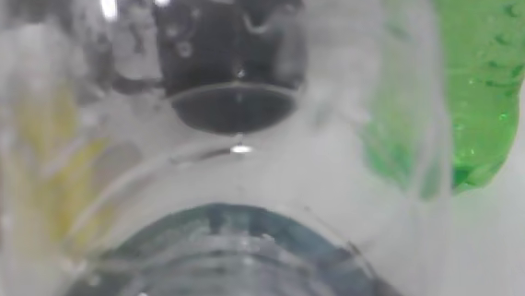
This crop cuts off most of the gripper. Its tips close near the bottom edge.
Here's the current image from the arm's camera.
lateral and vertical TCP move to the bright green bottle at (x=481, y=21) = 0.082m to the right; 0.063m up.
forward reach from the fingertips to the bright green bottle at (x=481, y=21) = 0.053m.
